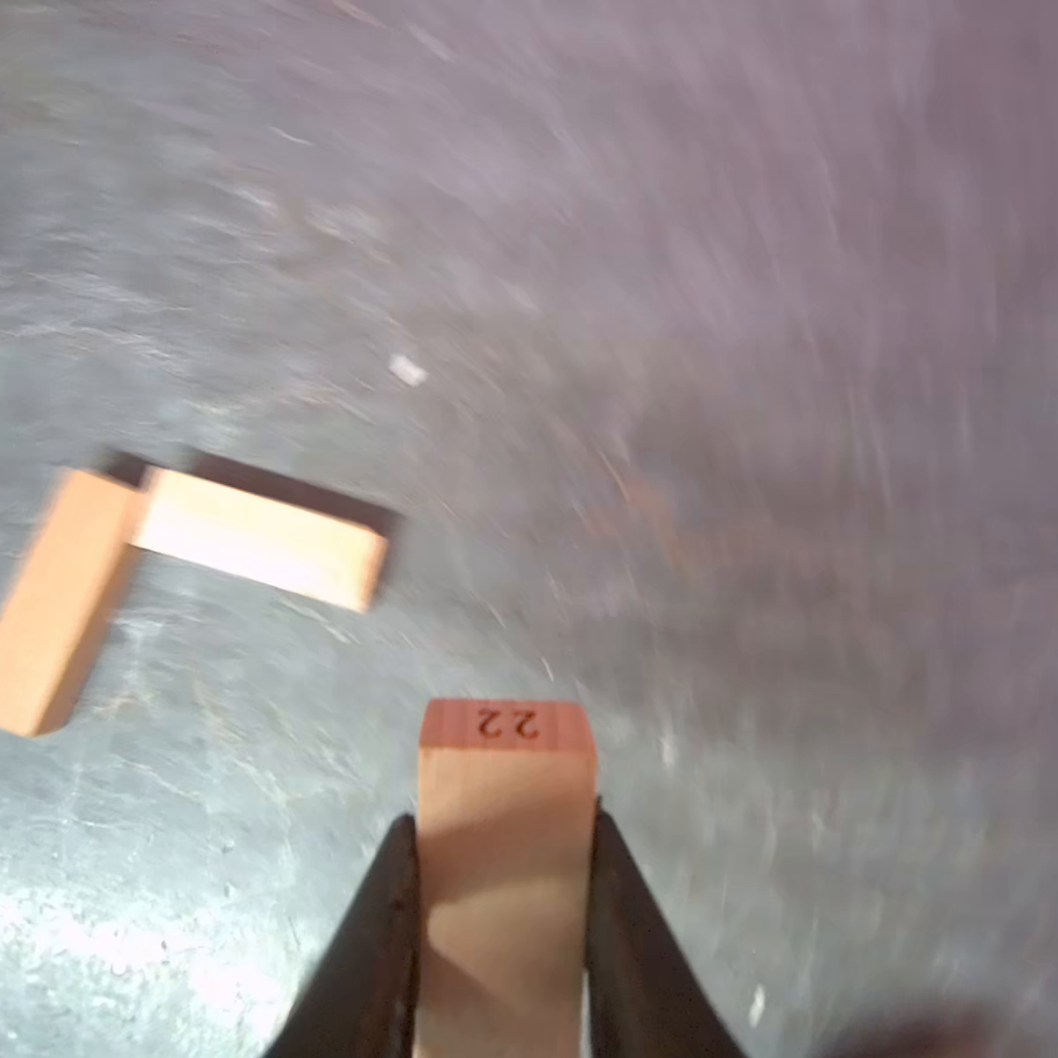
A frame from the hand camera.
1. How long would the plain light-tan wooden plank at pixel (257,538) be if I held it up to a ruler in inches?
Maybe 3.0 in.
